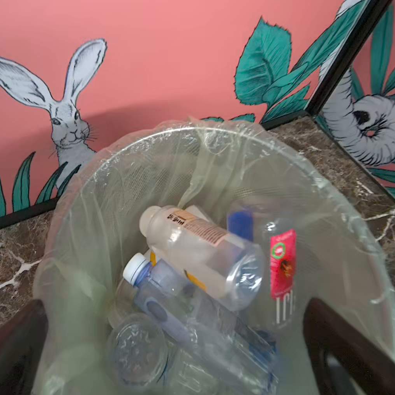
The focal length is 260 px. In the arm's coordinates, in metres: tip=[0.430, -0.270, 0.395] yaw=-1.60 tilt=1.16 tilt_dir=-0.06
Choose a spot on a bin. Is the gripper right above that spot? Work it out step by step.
Bin: at (130, 179)
Where the gripper would land: (155, 369)
Offset right in the picture ≈ -0.032 m
Offset up in the picture ≈ 0.146 m
Picture right, in the arm's axes = (cos(yaw), sin(yaw)) = (cos(-1.60), sin(-1.60)) = (-0.029, -1.000)
Picture up, in the arm's axes = (-sin(yaw), cos(yaw)) = (1.000, -0.029)
Move = offset right × picture right + offset up × picture up = -0.032 × (-0.029, -1.000) + 0.146 × (1.000, -0.029) = (0.147, 0.028) m
Goal = tip + move = (0.430, -0.270) + (0.147, 0.028) = (0.577, -0.242) m
Distance to move = √(0.147² + 0.028²) = 0.150 m
Lined up (within 0.02 m)? 0.150 ≥ 0.02, so no
